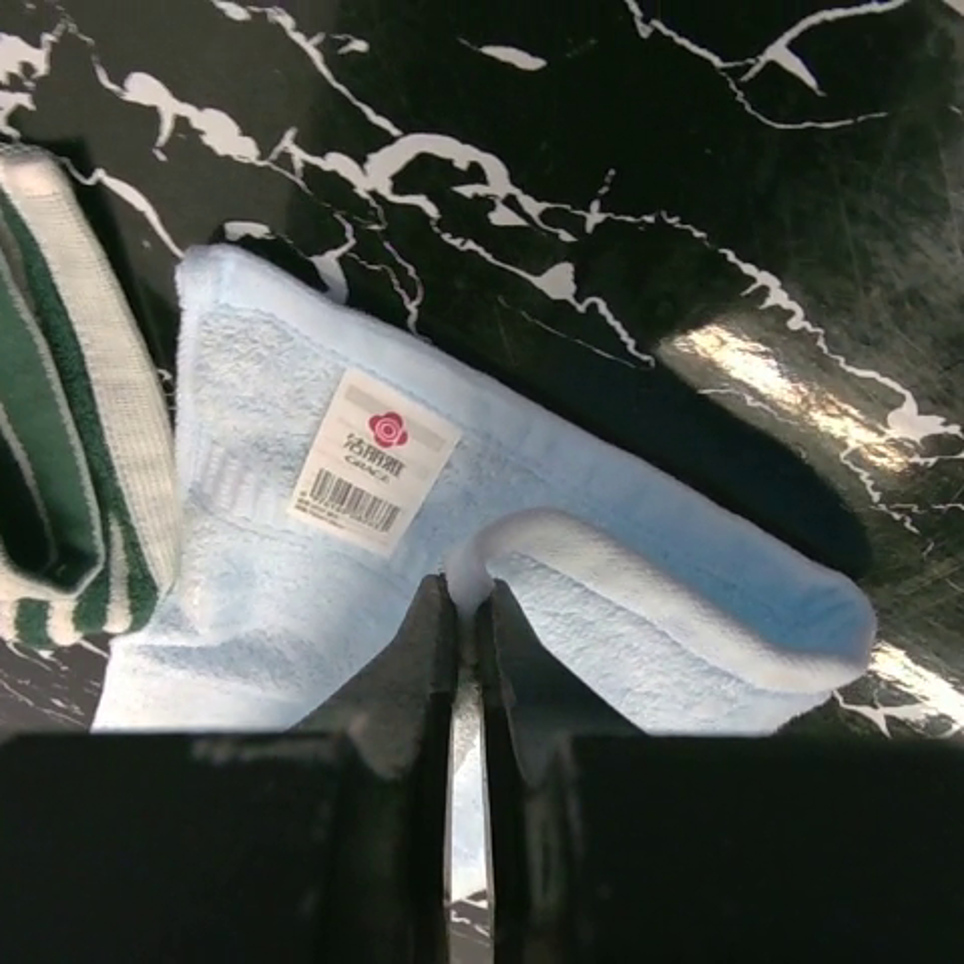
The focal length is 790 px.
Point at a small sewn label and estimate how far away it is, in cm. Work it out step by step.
Position in the image: (382, 450)
Edges: (316, 439), (426, 494)
Size in pixels = √((426 - 316)² + (494 - 439)²) = 123 px
Actual size ≈ 3.0 cm
Depth = focal length × actual size / size in pixels = 790 × 3.0 / 123 = 19.3 cm
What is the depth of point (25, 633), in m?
0.243
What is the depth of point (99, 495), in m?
0.223
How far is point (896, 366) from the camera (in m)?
0.137
